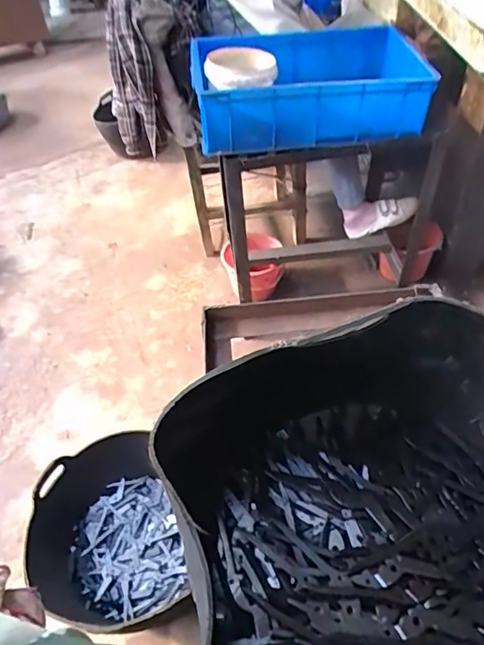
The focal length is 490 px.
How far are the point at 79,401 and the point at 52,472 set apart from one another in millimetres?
441

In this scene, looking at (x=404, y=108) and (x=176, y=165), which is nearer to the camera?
(x=404, y=108)

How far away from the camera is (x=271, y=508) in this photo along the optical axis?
0.511m

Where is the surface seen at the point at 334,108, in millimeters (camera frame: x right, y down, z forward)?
(202, -469, 1074)

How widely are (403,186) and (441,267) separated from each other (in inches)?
17.71

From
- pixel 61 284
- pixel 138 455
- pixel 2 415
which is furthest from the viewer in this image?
pixel 61 284

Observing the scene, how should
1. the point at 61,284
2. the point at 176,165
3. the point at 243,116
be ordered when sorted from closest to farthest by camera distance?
the point at 243,116, the point at 61,284, the point at 176,165

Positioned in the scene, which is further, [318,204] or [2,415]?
[318,204]

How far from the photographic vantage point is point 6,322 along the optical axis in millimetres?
1922

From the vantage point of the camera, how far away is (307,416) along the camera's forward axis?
611 mm

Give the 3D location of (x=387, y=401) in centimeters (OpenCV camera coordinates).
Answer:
(18.4, 9.9, 61.8)

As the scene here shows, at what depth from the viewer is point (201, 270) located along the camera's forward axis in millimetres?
1992

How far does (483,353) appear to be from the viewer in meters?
0.498

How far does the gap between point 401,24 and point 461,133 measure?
0.349 m

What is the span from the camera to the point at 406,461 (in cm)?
55.4

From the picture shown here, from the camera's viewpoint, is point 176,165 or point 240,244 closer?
point 240,244

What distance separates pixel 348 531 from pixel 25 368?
146.2 centimetres

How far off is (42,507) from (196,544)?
84.8 cm

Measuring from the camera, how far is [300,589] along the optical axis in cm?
43.6

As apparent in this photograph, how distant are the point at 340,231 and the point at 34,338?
49.70 inches

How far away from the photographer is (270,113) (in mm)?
1059

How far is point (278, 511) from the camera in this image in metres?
0.503

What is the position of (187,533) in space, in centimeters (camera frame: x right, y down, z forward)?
(-4.5, 17.5, 40.5)
